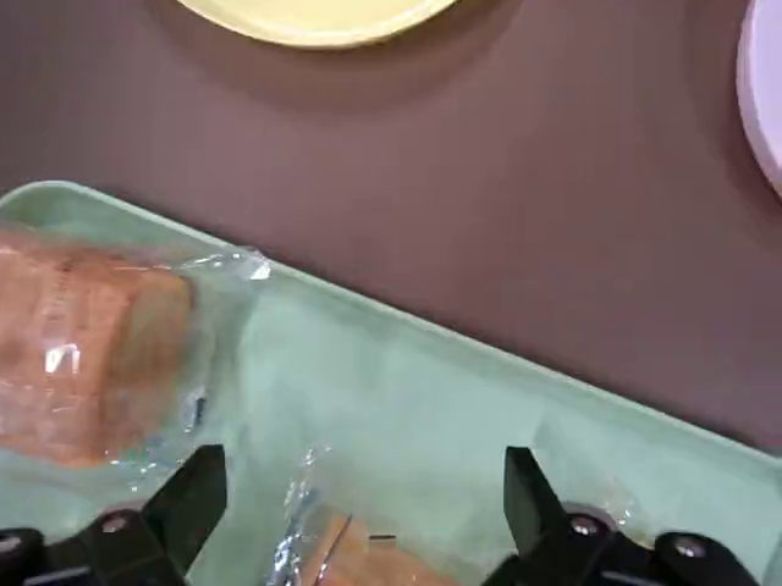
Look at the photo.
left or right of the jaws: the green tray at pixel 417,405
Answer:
Right for the green tray at pixel 417,405.
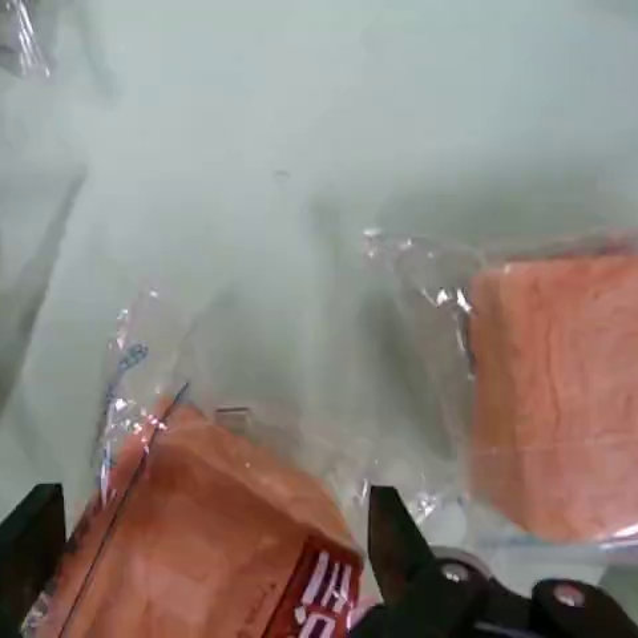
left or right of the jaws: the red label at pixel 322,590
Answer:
Right for the red label at pixel 322,590.
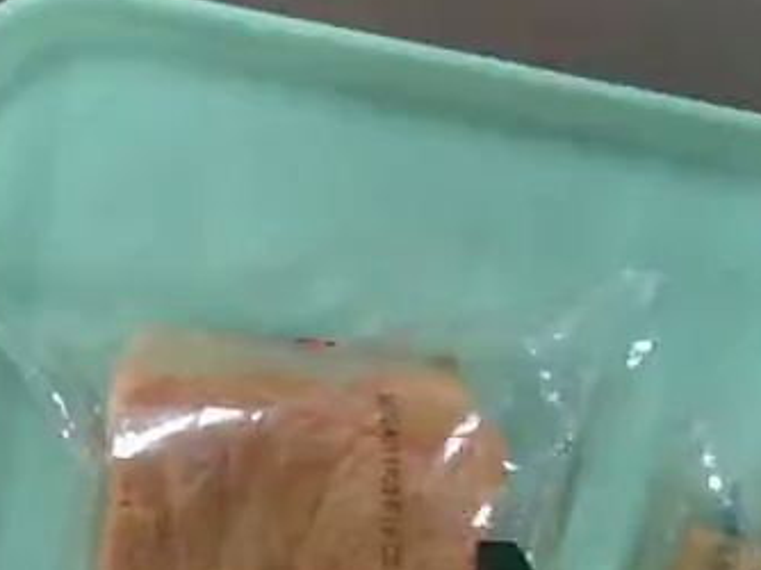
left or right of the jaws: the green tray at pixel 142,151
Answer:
Left for the green tray at pixel 142,151.
